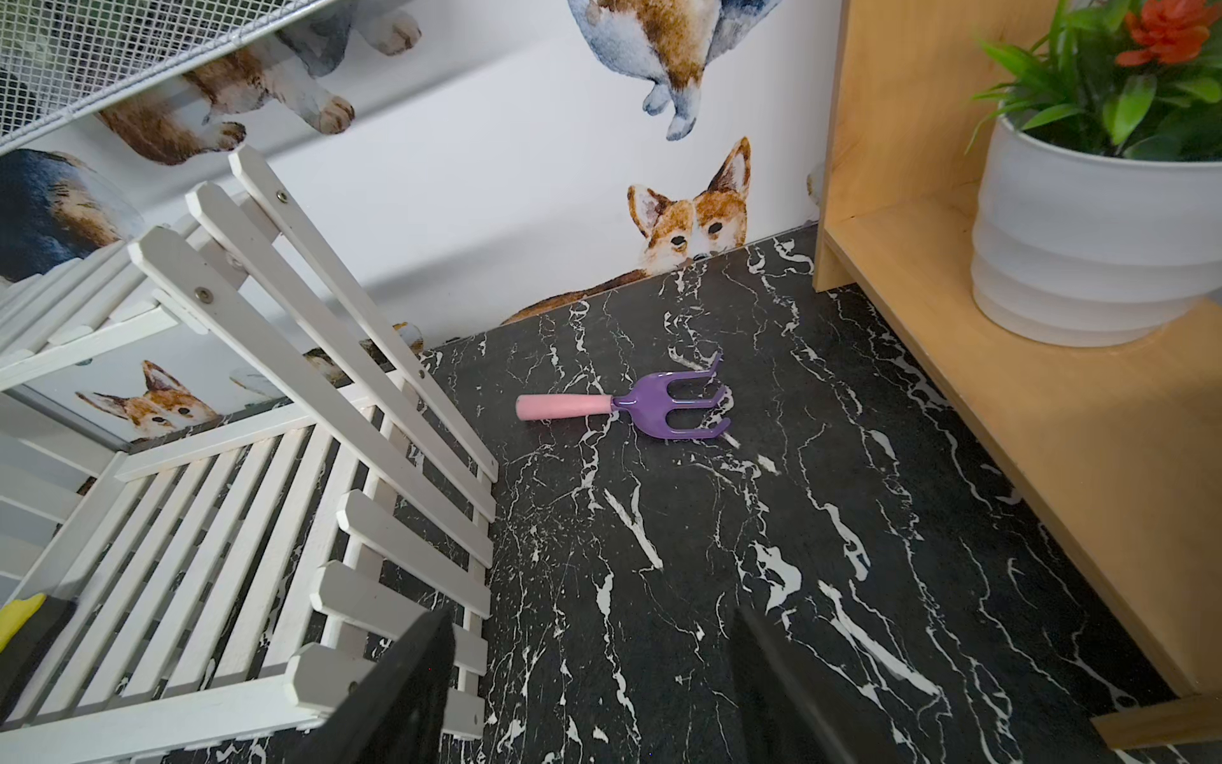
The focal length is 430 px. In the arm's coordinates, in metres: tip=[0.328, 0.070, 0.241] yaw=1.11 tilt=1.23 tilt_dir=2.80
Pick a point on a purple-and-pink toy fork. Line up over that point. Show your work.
Purple-and-pink toy fork: at (646, 404)
Going straight down, the gripper lands at: (707, 748)
Error right in the picture ≈ -0.015 m
Error up in the picture ≈ 0.242 m
Picture right, in the arm's axes = (cos(yaw), sin(yaw)) = (cos(1.11), sin(1.11)) = (0.445, 0.896)
Picture up, in the arm's axes = (-sin(yaw), cos(yaw)) = (-0.896, 0.445)
Move = error right · picture right + error up · picture up = -0.015 · (0.445, 0.896) + 0.242 · (-0.896, 0.445) = (-0.224, 0.094) m
Target = tip + move = (0.328, 0.070) + (-0.224, 0.094) = (0.104, 0.164) m
Distance to move = √((-0.224)² + 0.094²) = 0.243 m
Lined up to begin with (within 0.02 m)? 0.243 ≥ 0.02, so no
